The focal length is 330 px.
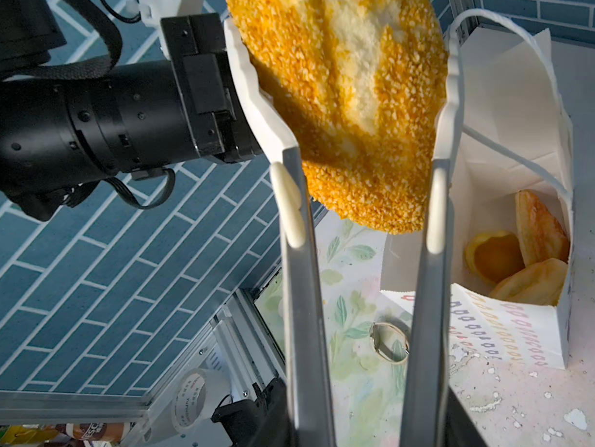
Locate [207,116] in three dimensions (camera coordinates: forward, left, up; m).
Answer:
(0.180, 0.044, 0.052)

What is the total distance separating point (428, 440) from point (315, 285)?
0.04 metres

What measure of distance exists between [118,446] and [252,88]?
2.786 ft

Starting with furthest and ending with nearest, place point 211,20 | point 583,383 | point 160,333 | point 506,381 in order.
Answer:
point 160,333 → point 506,381 → point 583,383 → point 211,20

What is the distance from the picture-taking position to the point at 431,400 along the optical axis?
0.07m

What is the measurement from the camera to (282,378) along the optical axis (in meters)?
0.58

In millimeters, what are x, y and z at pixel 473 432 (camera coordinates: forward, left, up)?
(68, -40, -44)

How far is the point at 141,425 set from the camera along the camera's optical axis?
2.468 ft

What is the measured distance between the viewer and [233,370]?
0.66m

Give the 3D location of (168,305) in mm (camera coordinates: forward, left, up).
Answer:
(684, 232, -144)

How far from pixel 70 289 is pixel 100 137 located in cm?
48.3

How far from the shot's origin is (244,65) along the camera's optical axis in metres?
0.13

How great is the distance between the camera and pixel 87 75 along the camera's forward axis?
185 mm

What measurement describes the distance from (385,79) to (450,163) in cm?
4.0

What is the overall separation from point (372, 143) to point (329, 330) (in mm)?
474

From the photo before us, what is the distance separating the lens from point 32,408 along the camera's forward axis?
2.085ft

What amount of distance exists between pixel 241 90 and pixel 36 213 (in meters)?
0.16

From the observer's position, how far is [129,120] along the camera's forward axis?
18.4 centimetres

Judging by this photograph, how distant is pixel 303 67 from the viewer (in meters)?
0.13

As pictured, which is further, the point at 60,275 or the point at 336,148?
the point at 60,275

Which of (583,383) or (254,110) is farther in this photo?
(583,383)

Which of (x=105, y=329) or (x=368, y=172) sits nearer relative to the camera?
(x=368, y=172)

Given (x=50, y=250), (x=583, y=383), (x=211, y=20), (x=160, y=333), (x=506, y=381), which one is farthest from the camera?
(x=160, y=333)
